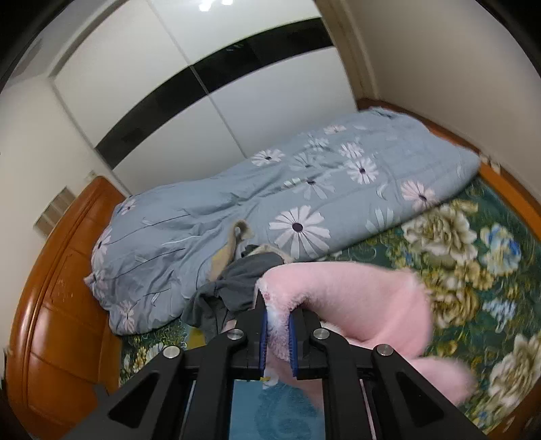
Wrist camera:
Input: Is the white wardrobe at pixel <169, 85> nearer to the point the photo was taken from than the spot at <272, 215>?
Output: no
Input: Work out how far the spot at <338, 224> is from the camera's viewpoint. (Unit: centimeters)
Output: 67.4
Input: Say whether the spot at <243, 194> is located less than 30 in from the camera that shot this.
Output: no
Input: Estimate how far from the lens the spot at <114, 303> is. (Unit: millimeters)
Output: 801
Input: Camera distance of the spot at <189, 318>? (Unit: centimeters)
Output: 57.1
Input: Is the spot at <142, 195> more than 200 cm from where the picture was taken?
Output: no
